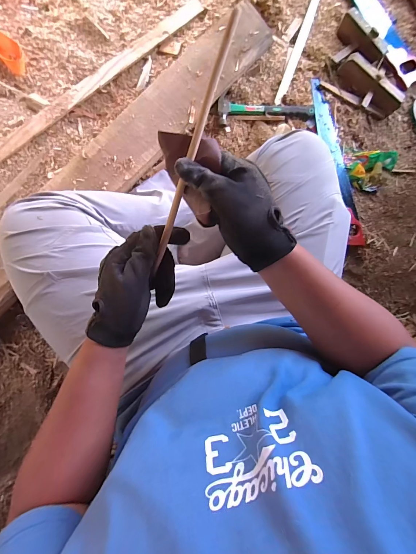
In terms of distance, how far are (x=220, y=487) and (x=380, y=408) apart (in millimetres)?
155

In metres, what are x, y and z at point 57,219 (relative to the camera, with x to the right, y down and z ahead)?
(-0.258, -0.103, 0.504)

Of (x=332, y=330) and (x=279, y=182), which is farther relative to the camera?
(x=279, y=182)

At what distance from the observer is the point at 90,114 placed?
71.9 centimetres

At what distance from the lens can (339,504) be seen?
19.9cm

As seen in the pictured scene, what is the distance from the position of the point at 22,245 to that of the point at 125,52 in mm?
570

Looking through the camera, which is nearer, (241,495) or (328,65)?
(241,495)

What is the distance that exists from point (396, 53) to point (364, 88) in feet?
0.522

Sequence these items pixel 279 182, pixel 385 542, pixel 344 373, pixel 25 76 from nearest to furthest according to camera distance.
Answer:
pixel 385 542, pixel 344 373, pixel 279 182, pixel 25 76

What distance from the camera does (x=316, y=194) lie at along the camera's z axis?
493 mm

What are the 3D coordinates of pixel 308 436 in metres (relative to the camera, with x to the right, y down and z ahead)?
(0.088, 0.136, 0.250)

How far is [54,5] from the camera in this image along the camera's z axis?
27.43 inches

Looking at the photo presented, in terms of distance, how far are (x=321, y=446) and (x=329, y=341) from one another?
15.4cm

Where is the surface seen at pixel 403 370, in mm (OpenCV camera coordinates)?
(223, 105, 319)

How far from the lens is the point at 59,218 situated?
50.5cm

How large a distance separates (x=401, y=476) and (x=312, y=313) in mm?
185

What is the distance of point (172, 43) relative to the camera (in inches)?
28.14

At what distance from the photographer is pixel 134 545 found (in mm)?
219

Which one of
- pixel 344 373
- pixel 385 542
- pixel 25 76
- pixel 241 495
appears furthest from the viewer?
pixel 25 76

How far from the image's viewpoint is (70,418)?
1.180 feet

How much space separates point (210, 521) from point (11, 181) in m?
0.783

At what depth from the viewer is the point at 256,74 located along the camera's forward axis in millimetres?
708

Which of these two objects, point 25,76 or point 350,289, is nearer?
point 350,289
